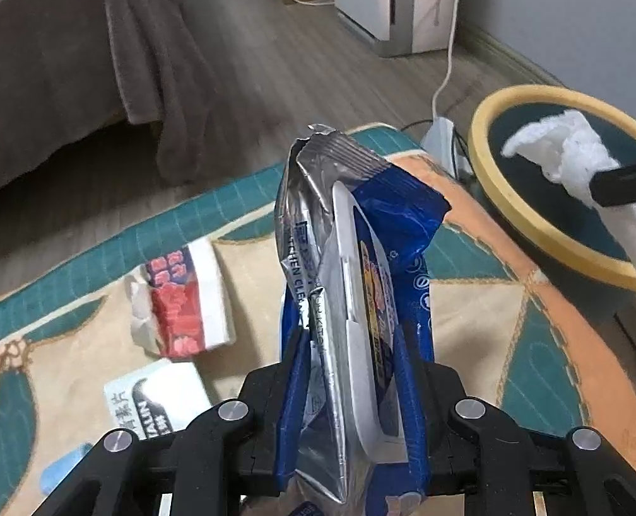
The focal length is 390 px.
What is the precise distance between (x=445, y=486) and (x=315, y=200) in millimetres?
93

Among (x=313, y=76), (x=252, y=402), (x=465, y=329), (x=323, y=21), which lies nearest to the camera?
(x=252, y=402)

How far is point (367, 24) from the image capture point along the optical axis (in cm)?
94.0

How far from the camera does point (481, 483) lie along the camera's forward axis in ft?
0.178

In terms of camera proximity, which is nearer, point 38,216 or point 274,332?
point 274,332

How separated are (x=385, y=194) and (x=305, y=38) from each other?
1113 millimetres

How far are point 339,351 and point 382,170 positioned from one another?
88mm

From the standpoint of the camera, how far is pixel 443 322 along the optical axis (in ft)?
0.796

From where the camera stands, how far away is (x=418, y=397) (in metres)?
0.082

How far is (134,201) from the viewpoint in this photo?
2.282 ft

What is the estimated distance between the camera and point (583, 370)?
204mm

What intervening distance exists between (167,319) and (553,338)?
258 millimetres

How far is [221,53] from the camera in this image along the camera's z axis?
1.053 metres

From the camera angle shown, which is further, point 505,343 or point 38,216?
point 38,216

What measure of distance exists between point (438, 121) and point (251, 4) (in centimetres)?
119.7

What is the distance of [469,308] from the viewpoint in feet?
0.800

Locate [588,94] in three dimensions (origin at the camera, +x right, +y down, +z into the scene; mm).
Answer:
(573, -350, 627)

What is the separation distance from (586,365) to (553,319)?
41 millimetres

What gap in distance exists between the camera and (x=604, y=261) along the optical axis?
21.7 cm

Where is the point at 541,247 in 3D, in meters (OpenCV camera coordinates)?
(0.156, -0.006, 0.242)

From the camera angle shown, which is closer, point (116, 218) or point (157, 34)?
point (157, 34)

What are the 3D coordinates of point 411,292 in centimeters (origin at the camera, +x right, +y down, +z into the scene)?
(4.2, 1.6, 17.3)

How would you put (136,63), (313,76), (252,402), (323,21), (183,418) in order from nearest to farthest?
(252,402), (183,418), (136,63), (313,76), (323,21)
